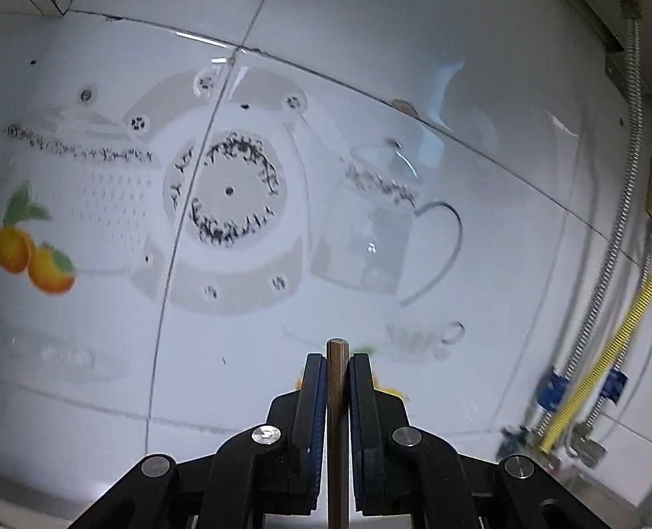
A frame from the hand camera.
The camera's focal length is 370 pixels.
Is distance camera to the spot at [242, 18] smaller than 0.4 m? yep
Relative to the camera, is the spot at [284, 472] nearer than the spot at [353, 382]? yep
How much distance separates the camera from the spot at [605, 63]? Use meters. 0.302 m
